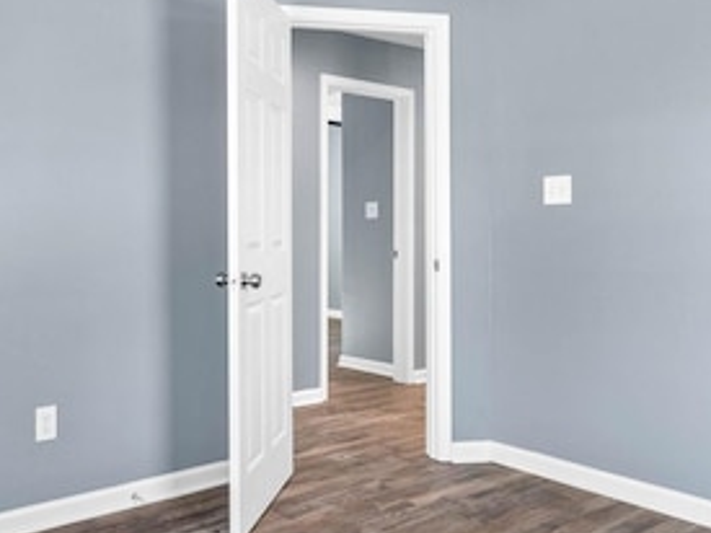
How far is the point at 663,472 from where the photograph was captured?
3229 mm

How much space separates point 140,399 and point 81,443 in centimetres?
30

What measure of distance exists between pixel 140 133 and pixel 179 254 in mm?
540

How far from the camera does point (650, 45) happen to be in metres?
3.20

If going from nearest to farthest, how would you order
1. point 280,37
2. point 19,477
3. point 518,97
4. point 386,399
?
point 19,477 < point 280,37 < point 518,97 < point 386,399

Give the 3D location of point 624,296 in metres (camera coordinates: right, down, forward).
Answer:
(1.09, 0.11, 3.32)

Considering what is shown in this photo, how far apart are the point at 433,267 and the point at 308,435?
116 cm

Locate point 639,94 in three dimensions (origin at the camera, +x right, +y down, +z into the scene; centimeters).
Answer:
(114, -72, 324)

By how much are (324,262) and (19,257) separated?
8.72 ft

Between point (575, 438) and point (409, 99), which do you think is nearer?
point (575, 438)

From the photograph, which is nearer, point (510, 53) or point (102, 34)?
point (102, 34)

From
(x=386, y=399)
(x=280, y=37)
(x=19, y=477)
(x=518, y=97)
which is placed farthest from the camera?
(x=386, y=399)

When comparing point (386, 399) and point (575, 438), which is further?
point (386, 399)

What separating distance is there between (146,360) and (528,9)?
239cm

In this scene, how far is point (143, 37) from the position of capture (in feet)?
9.54

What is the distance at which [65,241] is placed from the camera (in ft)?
8.85

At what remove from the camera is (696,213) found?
3103 mm

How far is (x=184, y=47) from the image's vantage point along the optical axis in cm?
305

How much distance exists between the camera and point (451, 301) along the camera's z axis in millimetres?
3682

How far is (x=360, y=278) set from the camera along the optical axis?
19.6 feet

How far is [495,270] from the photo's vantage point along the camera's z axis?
3.75 meters

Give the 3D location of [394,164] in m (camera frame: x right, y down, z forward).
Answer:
(0.26, -0.79, 5.72)

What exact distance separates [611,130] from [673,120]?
0.25m
